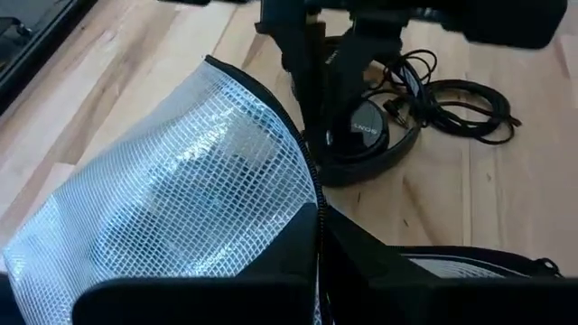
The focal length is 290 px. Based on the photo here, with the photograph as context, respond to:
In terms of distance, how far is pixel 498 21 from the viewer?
0.396 ft

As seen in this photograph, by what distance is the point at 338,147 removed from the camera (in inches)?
9.75

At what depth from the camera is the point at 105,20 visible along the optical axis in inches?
16.96

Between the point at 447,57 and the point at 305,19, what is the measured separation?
22.4 cm

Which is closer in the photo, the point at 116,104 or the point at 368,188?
the point at 368,188

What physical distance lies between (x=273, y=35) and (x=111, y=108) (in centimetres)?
27.5

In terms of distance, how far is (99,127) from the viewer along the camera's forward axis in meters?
0.33

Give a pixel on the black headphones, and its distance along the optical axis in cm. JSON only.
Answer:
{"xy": [370, 135], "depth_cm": 24.9}

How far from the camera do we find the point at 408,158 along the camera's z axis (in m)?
0.26

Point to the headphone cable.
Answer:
[461, 90]

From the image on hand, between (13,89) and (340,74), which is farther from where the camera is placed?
(13,89)

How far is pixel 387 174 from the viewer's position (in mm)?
253

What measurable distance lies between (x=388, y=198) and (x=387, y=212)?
0.042 ft

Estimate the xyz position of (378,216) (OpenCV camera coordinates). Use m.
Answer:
(0.071, 0.041, 0.237)

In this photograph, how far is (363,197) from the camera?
246 mm

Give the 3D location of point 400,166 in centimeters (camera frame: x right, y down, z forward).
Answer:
(9.5, 0.1, 25.5)

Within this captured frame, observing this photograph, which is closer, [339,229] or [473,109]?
[339,229]

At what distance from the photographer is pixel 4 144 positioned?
0.34 m

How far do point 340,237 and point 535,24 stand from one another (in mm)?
123
